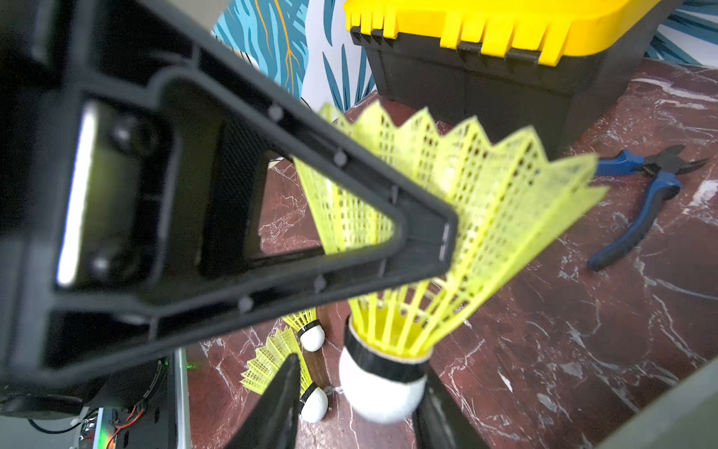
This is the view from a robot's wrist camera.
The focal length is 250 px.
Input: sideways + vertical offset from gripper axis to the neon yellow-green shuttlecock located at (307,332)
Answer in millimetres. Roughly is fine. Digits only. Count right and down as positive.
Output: (-49, 128)
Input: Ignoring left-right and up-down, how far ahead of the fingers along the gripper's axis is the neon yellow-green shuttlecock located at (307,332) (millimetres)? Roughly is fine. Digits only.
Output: 126
